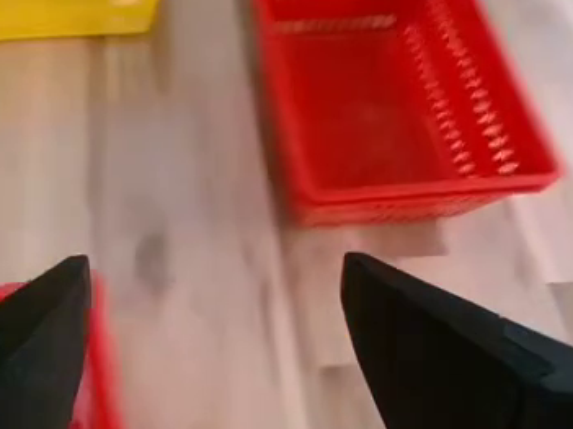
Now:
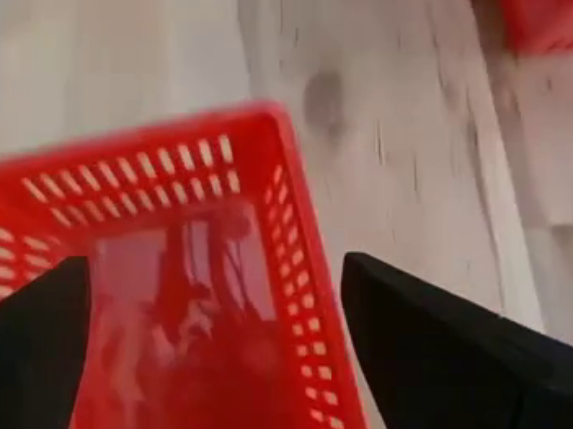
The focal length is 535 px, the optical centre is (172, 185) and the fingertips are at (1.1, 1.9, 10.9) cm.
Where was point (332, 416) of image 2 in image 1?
out of view
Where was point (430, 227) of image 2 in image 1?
[228, 367]
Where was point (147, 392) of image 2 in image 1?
out of view
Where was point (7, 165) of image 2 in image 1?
out of view
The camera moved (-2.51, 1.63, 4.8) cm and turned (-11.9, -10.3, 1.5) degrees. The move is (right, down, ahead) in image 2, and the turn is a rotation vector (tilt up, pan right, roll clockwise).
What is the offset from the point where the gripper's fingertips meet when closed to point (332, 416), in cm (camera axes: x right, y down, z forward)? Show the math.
In image 1: out of view, so can't triangulate
Depth: about 16.7 cm
Right of the camera = (x - centre x) * depth / focal length = (332 - 172) * 16.7 / 535 = 5.0 cm
Down from the camera = (y - centre y) * depth / focal length = (416 - 185) * 16.7 / 535 = 7.2 cm
Offset = (right, down, depth) - fingertips = (5.0, 7.2, 16.7) - (1.1, 1.9, 10.9) = (3.9, 5.3, 5.8) cm
Would the fingertips close on that exact spot? no
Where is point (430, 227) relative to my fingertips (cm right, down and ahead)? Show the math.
In image 1: (228, 367)
Lens distortion: small
With the camera's turn undone = (228, 367) rotated by (11.9, 10.3, -1.5) degrees = (327, 251)
Shift in x = 327 - 430 = -103 px
Pixels from centre = 327 - 172 = 155 px
Depth = (focal length * move right - pixels from centre * move ahead) / shift = (535 * (-2.51) - 155 * 4.8) / (-103) = (-1342.85 - 744) / (-103) = -2086.85 / (-103) = 20.3 cm
Right of the camera = (x - centre x) * depth / focal length = (430 - 172) * 20.3 / 535 = 9.8 cm
Down from the camera = (y - centre y) * depth / focal length = (227 - 185) * 20.3 / 535 = 1.6 cm
Offset = (right, down, depth) - fingertips = (9.8, 1.6, 20.3) - (1.1, 1.9, 10.9) = (8.7, -0.3, 9.4) cm
Would the fingertips close on that exact spot? no
